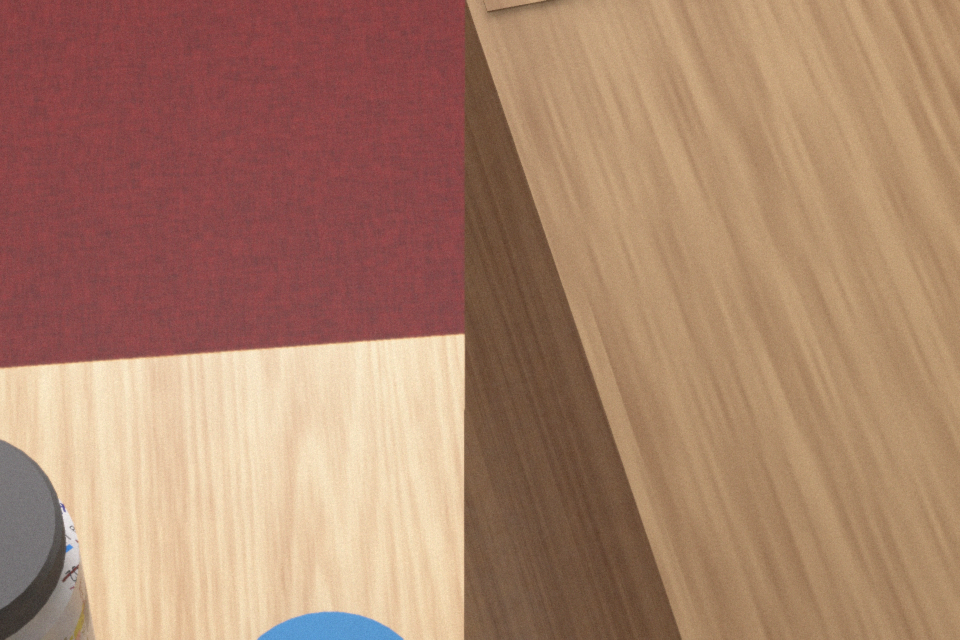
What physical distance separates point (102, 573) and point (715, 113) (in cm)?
49.9

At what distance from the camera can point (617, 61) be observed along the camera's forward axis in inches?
26.73

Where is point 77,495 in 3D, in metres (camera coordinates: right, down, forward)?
(-0.143, 0.062, 1.136)

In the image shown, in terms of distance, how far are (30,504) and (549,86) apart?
33.4 cm

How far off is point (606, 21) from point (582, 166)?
0.134 ft

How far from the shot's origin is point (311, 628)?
108.1 cm

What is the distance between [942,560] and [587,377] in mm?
81

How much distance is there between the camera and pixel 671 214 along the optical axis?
0.65 m

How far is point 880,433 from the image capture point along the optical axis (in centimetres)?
62.2

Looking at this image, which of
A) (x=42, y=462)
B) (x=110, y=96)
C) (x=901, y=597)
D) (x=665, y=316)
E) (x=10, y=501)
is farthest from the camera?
(x=110, y=96)

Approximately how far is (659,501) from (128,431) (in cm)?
56.4

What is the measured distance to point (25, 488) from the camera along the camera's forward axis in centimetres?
95.9

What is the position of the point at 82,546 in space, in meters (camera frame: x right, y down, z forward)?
(-0.140, 0.080, 1.123)

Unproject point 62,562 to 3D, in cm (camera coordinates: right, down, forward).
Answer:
(-12.5, 7.2, 95.5)

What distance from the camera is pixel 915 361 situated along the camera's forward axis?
63.2cm

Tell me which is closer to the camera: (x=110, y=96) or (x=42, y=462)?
(x=42, y=462)

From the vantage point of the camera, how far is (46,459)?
3.756 ft

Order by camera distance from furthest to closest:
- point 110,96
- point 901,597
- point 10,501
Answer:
point 110,96
point 10,501
point 901,597

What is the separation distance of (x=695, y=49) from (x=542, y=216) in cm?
5.6

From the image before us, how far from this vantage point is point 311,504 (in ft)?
3.72

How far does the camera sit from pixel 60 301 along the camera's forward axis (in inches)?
83.97

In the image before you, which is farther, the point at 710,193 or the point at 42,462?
the point at 42,462

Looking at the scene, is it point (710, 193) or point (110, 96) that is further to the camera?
point (110, 96)
